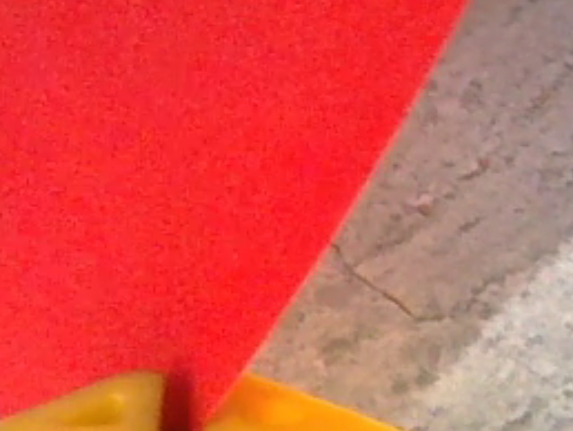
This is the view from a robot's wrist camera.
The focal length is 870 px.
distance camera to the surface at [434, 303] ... 110 mm
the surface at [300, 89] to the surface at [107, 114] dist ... 23 mm
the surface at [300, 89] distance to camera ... 103 mm
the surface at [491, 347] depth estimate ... 111 mm
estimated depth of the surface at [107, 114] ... 102 mm
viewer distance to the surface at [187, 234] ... 104 mm
